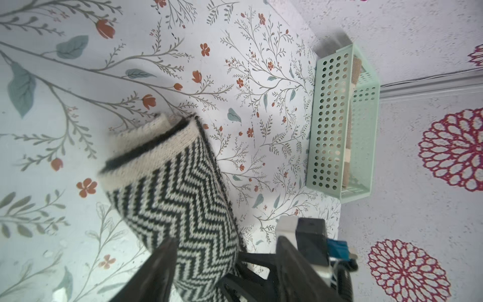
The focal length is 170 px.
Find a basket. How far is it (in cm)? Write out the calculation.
Position in the image: (334, 96)
Edge pixels: (337, 197), (350, 45)
Size in the image = √((350 − 337)² + (197 − 45)²) = 153 px
Real size ≈ 31.7 cm
Depth = focal length × real size / size in the image = 170 × 31.7 / 153 = 35.2 cm
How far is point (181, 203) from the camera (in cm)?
16.4
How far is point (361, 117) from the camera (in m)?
0.54
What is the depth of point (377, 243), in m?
0.57
